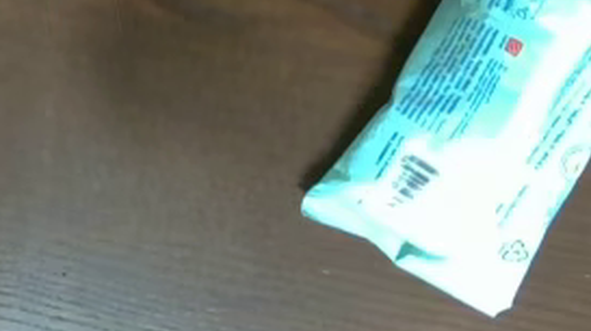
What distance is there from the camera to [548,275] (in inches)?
11.31

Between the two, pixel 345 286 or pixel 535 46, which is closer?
pixel 535 46

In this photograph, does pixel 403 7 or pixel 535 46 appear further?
pixel 403 7

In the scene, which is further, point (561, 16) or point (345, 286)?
point (345, 286)

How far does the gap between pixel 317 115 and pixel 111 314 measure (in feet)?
0.351

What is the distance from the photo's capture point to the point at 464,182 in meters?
0.250

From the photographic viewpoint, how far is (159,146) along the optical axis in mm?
257

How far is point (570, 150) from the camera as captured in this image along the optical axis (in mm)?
255

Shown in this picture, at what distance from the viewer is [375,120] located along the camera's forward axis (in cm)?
25.5

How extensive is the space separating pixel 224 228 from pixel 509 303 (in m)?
0.107

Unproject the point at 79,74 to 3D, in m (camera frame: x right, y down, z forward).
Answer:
(-0.080, -0.034, 0.251)

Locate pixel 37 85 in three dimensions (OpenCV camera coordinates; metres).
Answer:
(-0.095, -0.030, 0.248)

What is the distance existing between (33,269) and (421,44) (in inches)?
6.39

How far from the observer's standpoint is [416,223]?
25.5 cm

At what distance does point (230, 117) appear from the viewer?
0.262 metres

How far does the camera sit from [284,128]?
266 mm

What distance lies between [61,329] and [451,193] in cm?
14.8

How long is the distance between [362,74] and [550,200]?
79mm

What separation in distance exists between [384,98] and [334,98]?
0.062 feet

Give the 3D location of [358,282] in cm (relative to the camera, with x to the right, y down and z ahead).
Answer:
(2.2, 4.4, 27.3)

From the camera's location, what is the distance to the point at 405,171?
250mm
